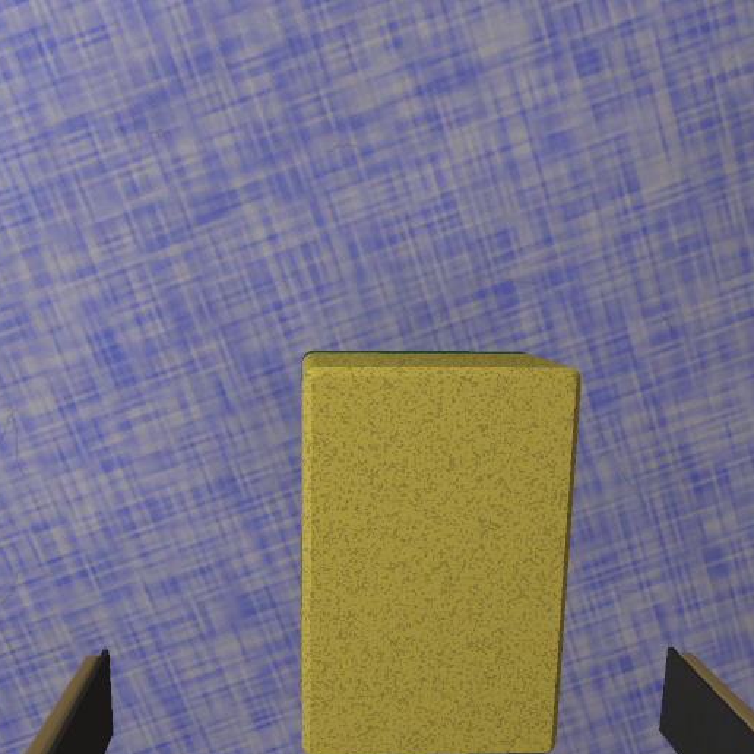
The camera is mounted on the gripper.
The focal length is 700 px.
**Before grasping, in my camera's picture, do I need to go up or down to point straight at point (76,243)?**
up

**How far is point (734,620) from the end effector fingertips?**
163 millimetres

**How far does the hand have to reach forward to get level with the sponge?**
58 millimetres

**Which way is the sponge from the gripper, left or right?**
right

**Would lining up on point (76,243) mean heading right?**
no

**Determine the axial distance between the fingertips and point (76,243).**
97 millimetres

